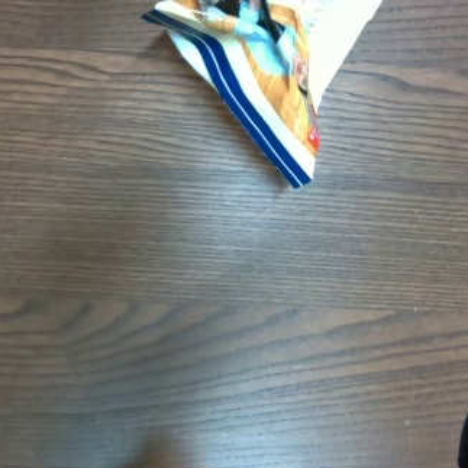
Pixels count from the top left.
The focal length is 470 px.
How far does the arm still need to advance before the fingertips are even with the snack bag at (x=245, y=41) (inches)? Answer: 7.8 in.
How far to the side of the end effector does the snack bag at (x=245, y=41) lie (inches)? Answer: 0.8 in right.
